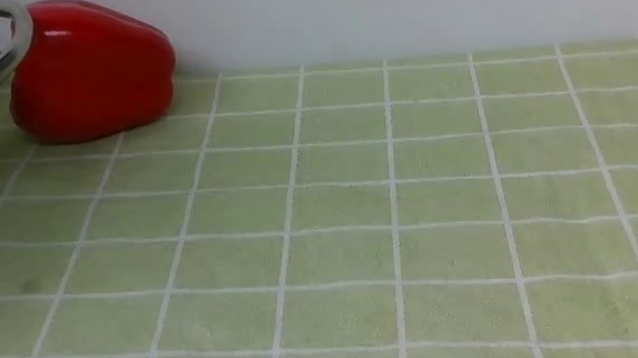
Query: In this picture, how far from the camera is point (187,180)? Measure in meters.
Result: Somewhere near 0.495 m.
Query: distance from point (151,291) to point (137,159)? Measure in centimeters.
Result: I get 11.8 cm.
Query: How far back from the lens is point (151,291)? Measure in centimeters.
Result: 41.7 cm.
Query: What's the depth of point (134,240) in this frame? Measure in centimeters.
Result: I'd estimate 45.2 cm.
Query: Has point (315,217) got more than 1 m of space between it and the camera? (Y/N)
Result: N
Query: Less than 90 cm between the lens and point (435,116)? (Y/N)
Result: Y
